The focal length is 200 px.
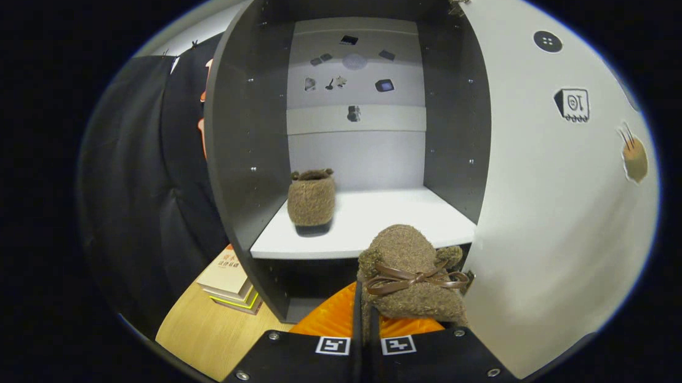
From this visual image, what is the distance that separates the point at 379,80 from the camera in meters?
0.420

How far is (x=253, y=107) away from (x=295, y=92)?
202mm

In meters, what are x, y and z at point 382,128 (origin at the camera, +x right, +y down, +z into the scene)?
(0.097, -0.175, 0.458)

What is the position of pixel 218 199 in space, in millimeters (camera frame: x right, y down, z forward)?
(-144, 9, 205)

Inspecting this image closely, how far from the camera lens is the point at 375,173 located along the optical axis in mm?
496

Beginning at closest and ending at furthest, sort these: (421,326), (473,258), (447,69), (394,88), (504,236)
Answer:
1. (421,326)
2. (504,236)
3. (473,258)
4. (447,69)
5. (394,88)

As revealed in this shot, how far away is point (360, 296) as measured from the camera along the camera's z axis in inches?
4.45

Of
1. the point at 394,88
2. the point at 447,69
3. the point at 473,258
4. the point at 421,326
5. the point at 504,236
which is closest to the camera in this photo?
the point at 421,326

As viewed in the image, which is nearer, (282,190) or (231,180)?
(231,180)

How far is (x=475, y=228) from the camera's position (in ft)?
0.851

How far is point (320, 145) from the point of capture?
1.553 feet

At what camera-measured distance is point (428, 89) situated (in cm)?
39.8

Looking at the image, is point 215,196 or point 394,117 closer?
point 215,196

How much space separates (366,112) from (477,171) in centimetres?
30.1

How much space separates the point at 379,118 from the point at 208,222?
2.902ft

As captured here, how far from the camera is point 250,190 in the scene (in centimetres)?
27.9

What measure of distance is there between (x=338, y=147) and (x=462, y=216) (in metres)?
0.326

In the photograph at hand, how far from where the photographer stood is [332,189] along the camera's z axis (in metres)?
0.303

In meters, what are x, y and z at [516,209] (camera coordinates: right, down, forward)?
(0.195, 0.021, 0.162)

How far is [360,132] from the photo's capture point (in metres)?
0.462

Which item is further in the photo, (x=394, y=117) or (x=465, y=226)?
(x=394, y=117)

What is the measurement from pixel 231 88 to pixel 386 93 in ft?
1.189

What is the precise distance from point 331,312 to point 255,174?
26.3 centimetres
